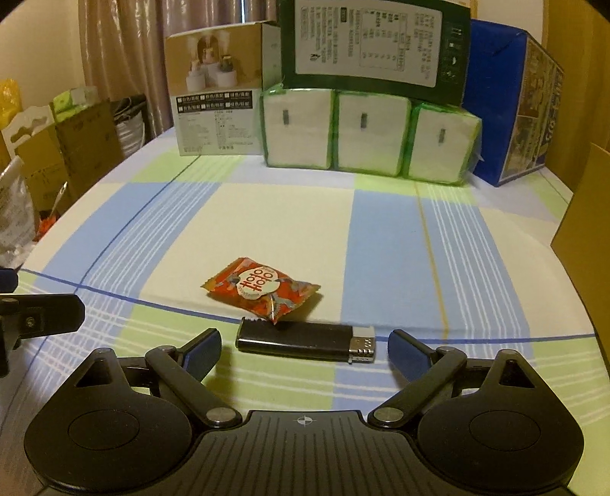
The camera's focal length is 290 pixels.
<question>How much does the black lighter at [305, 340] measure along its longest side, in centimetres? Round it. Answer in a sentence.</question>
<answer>Taking its longest dimension, the black lighter at [305, 340] measures about 8 centimetres.</answer>
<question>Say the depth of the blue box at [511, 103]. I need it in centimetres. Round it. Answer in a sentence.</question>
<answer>The scene depth at the blue box at [511, 103] is 24 centimetres.</answer>
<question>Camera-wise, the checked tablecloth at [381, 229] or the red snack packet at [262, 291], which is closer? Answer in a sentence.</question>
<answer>Depth-wise, of the checked tablecloth at [381, 229] and the red snack packet at [262, 291], the nearer is the red snack packet.</answer>
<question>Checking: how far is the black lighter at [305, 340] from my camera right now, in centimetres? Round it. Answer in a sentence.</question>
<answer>The scene depth at the black lighter at [305, 340] is 16 centimetres.</answer>
